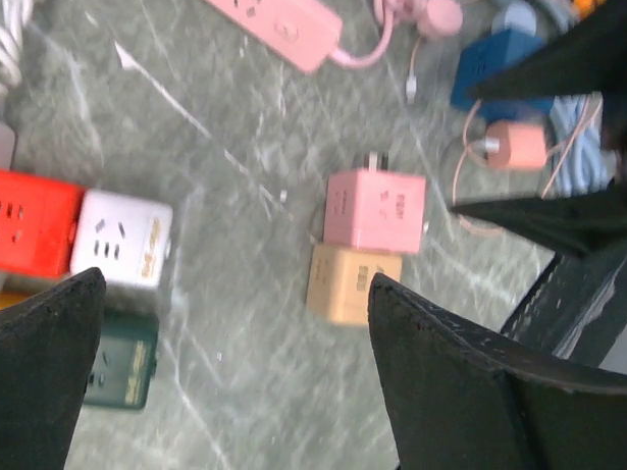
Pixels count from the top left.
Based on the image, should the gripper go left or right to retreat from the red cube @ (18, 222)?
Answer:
right
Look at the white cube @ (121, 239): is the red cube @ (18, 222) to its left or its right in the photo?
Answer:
left
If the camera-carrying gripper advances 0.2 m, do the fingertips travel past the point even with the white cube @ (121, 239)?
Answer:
yes
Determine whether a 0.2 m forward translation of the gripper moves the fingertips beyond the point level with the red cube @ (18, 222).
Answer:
yes
